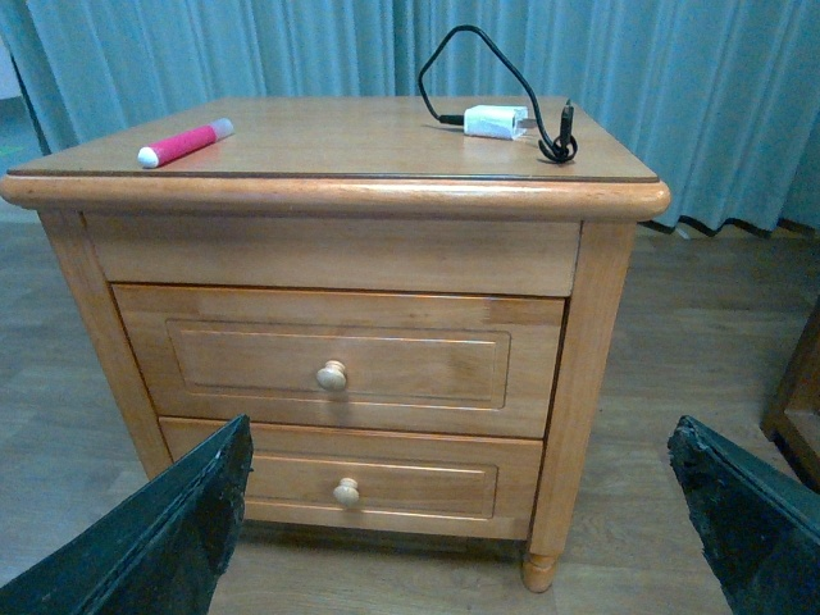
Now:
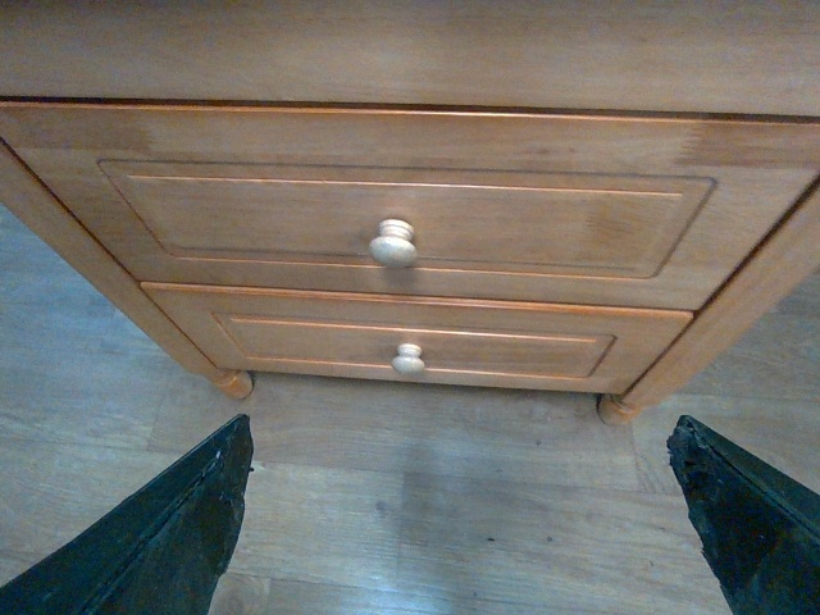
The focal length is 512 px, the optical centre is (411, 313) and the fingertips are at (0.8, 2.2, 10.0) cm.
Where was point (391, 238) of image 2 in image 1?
[330, 369]
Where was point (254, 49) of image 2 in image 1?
[261, 259]
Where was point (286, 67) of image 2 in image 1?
[278, 268]
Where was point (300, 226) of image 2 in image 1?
[276, 367]
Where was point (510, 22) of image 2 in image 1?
[383, 249]
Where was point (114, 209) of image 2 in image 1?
[163, 353]
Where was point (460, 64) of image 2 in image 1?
[363, 269]
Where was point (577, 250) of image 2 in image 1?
[448, 385]
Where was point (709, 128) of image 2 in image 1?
[491, 302]
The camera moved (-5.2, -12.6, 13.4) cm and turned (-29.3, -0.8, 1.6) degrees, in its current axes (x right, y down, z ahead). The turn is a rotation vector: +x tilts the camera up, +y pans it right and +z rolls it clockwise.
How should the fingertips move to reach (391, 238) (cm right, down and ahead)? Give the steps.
Same point in image 1: (330, 369)
Lens distortion: small
Corrected for the turn = (330, 369) rotated by (29.3, 0.8, -1.6) degrees = (329, 98)
Shift in y = 98 - 238 = -140 px
Pixels from centre = 98 - 313 = -215 px
Depth = (focal length * move down - pixels from centre * move ahead) / shift = (512 * (-12.6) - (-215) * 13.4) / (-140) = (-6451.2 - (-2881)) / (-140) = -3570.2 / (-140) = 25.5 cm
Right of the camera = (x - centre x) * depth / focal length = (391 - 411) * 25.5 / 512 = -1.0 cm
Down from the camera = (y - centre y) * depth / focal length = (238 - 313) * 25.5 / 512 = -3.7 cm
Offset = (right, down, depth) - fingertips = (-1.0, -3.7, 25.5) - (0.8, 2.2, 10.0) = (-1.8, -5.9, 15.5) cm
Is that point where the fingertips would close? no
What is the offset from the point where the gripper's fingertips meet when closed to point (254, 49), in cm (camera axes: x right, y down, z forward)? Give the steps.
Same point in image 1: (261, 259)
Lens distortion: small
Corrected for the turn = (261, 259) rotated by (29.3, 0.8, -1.6) degrees = (232, -43)
Shift in y = -43 - 49 = -92 px
Pixels from centre = -43 - 313 = -356 px
Depth = (focal length * move down - pixels from centre * move ahead) / shift = (512 * (-12.6) - (-356) * 13.4) / (-92) = (-6451.2 - (-4770.4)) / (-92) = -1680.8 / (-92) = 18.3 cm
Right of the camera ≈ -5.7 cm
Down from the camera ≈ -9.6 cm
Offset = (right, down, depth) - fingertips = (-5.7, -9.6, 18.3) - (0.8, 2.2, 10.0) = (-6.5, -11.8, 8.3) cm
Is that point where the fingertips would close? no
